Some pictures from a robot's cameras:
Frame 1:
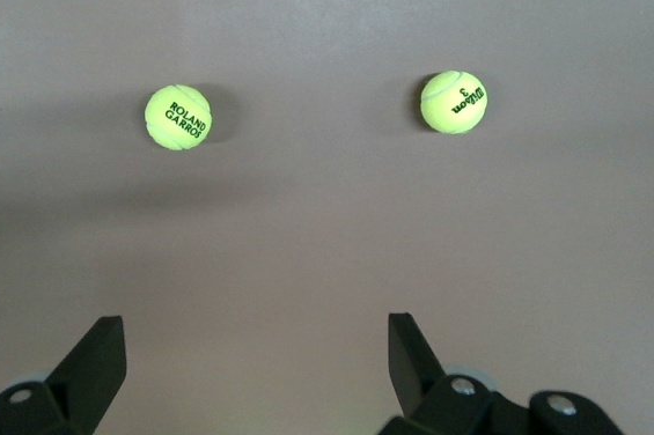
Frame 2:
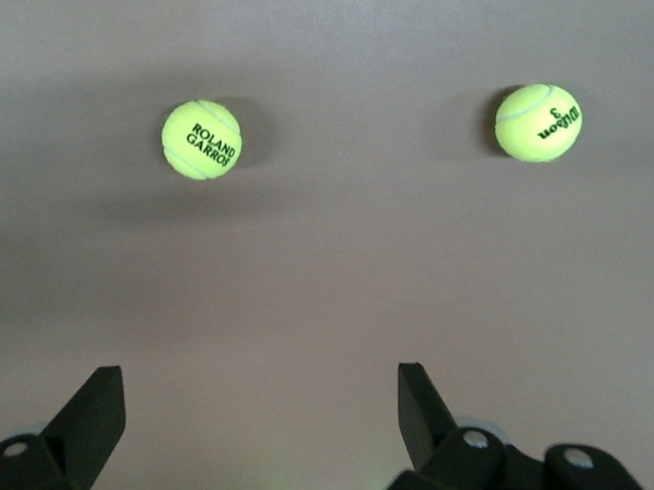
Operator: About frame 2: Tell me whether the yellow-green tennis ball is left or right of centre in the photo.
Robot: Right
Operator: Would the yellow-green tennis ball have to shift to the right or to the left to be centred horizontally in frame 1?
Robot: Left
